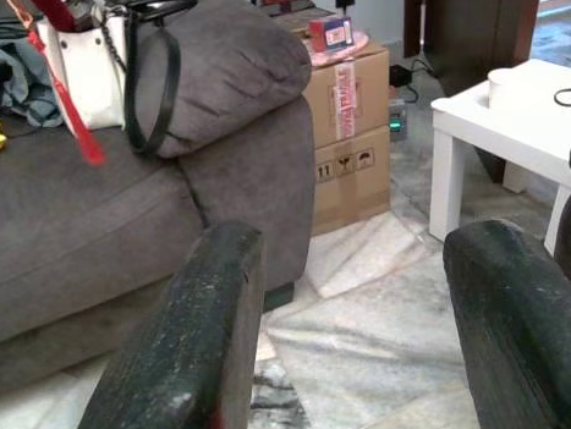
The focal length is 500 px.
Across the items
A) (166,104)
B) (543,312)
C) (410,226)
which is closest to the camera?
(543,312)

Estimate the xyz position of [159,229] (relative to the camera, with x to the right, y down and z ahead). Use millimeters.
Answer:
(-191, 22, 761)

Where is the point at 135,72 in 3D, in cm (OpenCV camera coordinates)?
(-23.3, -22.0, 77.5)

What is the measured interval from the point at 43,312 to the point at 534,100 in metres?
0.92

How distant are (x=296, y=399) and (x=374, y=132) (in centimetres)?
57.7

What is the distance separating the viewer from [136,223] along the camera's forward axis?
0.74 metres

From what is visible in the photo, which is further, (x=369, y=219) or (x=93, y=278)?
(x=369, y=219)

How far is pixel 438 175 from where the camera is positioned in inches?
39.66

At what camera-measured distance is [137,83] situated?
761 mm

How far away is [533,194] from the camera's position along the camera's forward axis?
117.9cm

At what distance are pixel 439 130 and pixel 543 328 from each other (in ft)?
3.08

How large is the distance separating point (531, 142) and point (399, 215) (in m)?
0.44

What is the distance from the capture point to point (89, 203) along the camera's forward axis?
725mm

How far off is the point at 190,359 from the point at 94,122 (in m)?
0.83

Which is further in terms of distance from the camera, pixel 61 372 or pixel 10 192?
pixel 61 372

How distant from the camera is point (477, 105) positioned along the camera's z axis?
904 millimetres

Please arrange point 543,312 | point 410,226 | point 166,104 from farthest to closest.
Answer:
1. point 410,226
2. point 166,104
3. point 543,312

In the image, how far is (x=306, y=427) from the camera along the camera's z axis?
823 mm

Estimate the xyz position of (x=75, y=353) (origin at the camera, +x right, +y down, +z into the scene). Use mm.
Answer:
(-364, 242, 876)

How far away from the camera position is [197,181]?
771mm

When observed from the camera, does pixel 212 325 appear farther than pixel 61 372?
No

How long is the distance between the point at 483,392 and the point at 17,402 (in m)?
1.06

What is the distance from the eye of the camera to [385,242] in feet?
3.71
